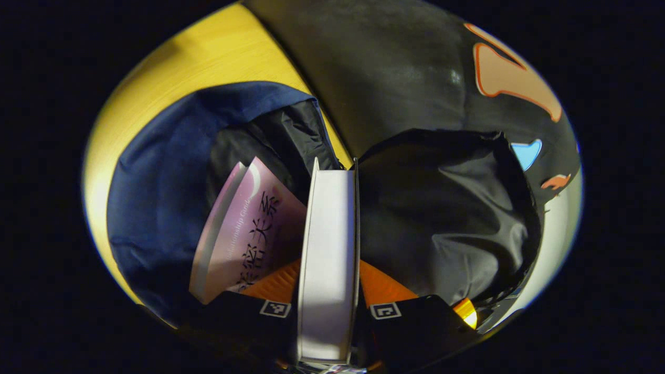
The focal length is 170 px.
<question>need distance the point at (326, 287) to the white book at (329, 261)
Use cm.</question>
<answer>That's roughly 1.9 centimetres.</answer>
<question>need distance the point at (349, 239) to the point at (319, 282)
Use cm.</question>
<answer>That's roughly 3.7 centimetres.</answer>
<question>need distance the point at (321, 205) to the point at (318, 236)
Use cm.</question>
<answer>That's roughly 2.6 centimetres.</answer>
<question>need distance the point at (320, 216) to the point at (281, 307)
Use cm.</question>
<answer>That's roughly 7.3 centimetres.</answer>
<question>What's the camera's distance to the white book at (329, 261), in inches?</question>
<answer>Roughly 3.7 inches.</answer>
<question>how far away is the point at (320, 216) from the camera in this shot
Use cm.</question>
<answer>Close to 11.6 centimetres.</answer>
